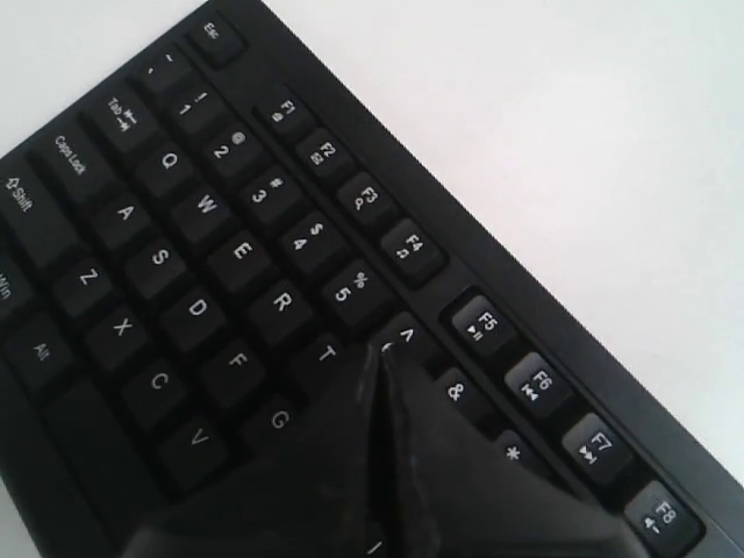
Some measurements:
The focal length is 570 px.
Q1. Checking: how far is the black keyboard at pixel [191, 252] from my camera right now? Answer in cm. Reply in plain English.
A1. Around 16 cm.

